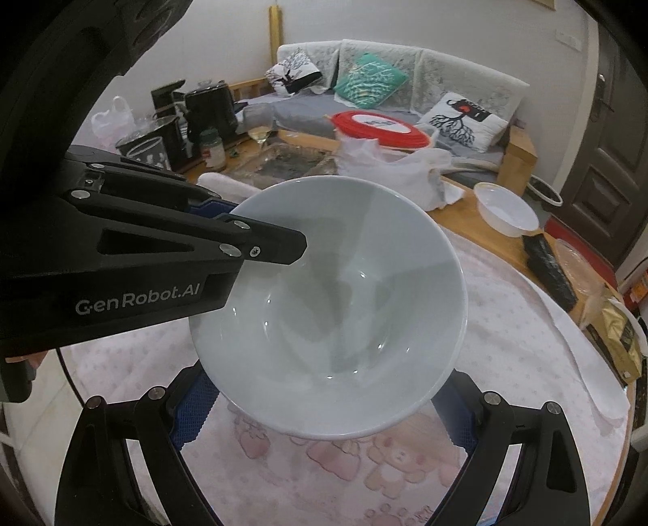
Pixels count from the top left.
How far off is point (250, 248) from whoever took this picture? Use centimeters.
9.1 centimeters
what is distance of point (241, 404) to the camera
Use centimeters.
7.7 centimeters
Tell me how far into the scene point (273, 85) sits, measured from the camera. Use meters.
1.401 meters
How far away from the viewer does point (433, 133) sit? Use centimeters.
40.8 centimeters
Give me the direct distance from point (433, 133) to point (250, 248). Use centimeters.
49.1 centimeters
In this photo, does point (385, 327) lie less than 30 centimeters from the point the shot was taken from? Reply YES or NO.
YES
